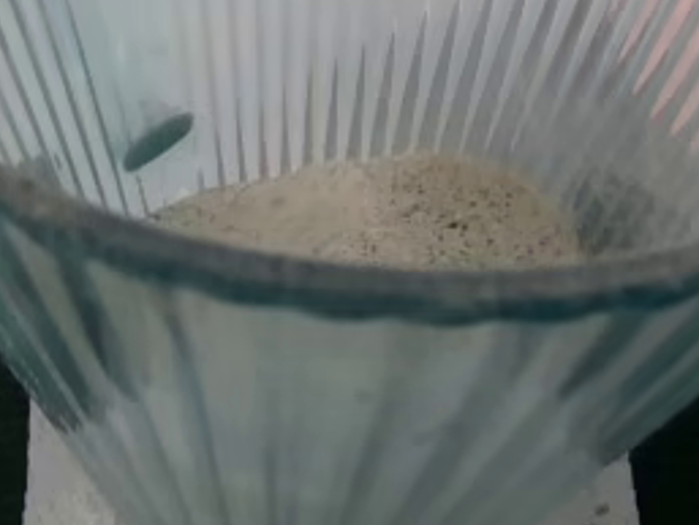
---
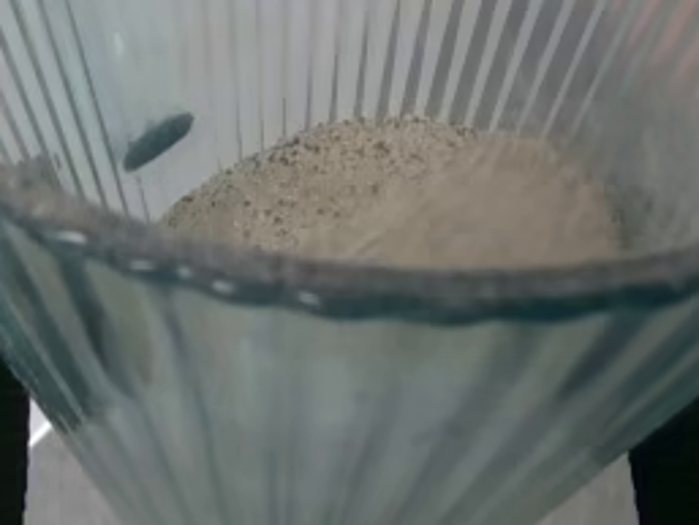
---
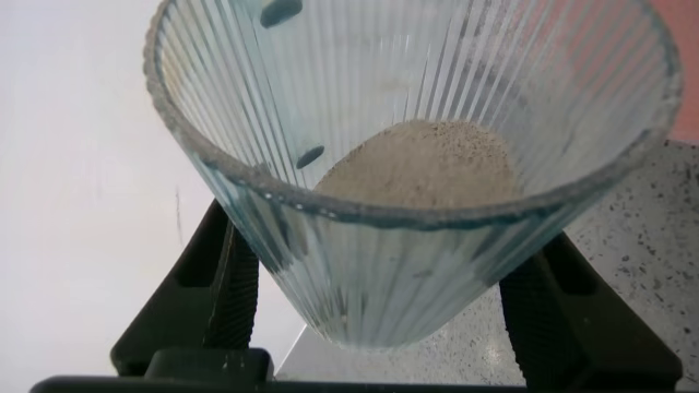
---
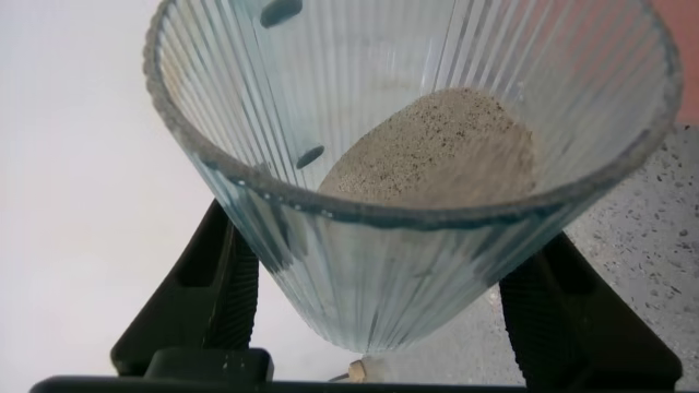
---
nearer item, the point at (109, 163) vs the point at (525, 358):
The point at (525, 358)
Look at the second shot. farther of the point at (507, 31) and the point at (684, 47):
The point at (507, 31)
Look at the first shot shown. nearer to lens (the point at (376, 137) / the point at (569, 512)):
The point at (376, 137)
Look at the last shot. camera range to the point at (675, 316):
18.0 centimeters
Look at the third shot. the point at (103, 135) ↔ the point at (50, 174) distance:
5.9 centimeters
